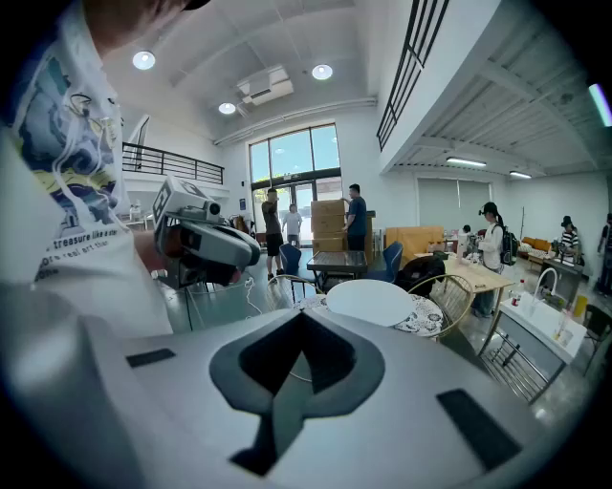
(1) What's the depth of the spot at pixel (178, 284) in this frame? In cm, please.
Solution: Roughly 14.6 cm from the viewpoint.
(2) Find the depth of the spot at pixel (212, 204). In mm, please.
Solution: Somewhere near 174 mm.
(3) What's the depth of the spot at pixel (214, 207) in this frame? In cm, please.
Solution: About 17.8 cm from the camera.
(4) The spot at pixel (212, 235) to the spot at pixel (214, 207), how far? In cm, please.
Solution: Just about 6.5 cm.
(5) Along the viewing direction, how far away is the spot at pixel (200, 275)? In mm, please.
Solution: It's roughly 162 mm from the lens.
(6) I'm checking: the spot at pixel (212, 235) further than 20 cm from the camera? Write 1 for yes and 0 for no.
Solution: 0
